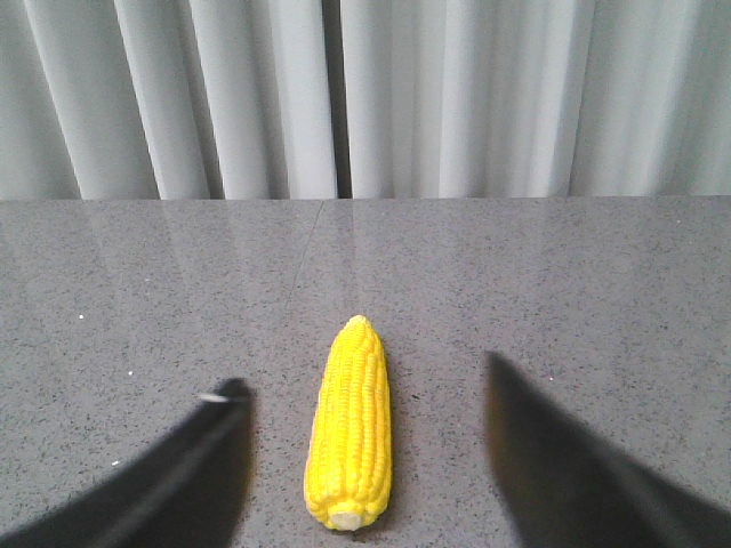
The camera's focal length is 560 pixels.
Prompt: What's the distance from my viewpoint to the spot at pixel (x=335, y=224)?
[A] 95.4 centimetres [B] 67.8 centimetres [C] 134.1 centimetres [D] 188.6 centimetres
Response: [B] 67.8 centimetres

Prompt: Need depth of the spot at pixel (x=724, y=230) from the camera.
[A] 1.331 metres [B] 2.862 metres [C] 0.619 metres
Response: [C] 0.619 metres

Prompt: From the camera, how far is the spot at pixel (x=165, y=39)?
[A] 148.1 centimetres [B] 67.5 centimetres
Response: [B] 67.5 centimetres

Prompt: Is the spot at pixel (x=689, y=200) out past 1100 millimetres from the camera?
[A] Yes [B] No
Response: [B] No

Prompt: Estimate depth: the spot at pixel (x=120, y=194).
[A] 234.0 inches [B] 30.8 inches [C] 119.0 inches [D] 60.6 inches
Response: [B] 30.8 inches

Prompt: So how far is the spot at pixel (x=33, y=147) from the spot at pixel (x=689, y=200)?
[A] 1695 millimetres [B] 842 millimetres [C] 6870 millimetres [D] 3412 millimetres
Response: [B] 842 millimetres

